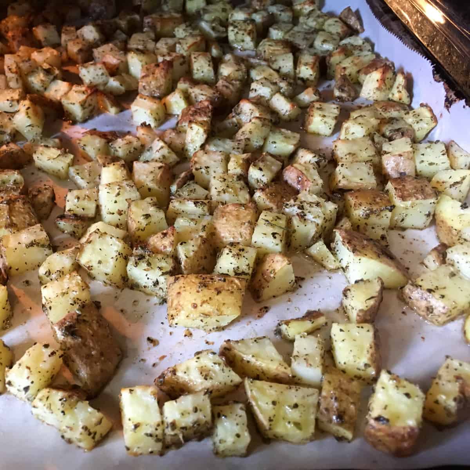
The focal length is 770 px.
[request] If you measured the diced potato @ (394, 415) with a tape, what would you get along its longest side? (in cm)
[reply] Roughly 2.7 cm.
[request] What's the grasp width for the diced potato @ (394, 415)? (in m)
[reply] Roughly 0.019 m.
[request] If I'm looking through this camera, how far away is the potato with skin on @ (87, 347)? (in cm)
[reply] Roughly 28.7 cm.
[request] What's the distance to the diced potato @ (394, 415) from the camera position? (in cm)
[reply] Roughly 26.5 cm.
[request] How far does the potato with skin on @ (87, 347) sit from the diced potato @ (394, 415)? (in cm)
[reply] Roughly 11.4 cm.
